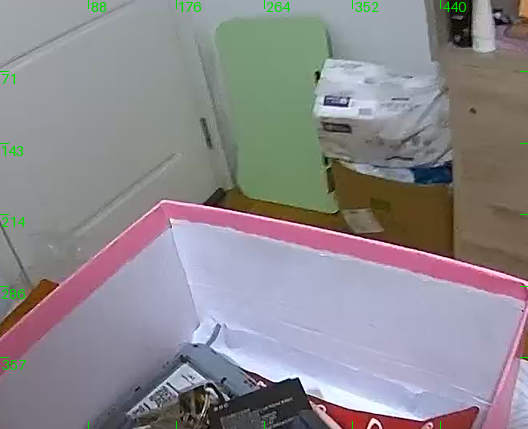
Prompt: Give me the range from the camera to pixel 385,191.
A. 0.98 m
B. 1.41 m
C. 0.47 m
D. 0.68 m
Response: B.

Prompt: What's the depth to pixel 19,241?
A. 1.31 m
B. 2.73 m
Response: A.

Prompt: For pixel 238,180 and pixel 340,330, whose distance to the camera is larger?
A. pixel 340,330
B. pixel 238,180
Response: B.

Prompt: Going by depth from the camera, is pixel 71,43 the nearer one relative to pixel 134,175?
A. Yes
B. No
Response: A.

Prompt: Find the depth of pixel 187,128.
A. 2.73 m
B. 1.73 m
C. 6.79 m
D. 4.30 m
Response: B.

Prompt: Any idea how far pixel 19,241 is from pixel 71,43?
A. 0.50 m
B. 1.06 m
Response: A.

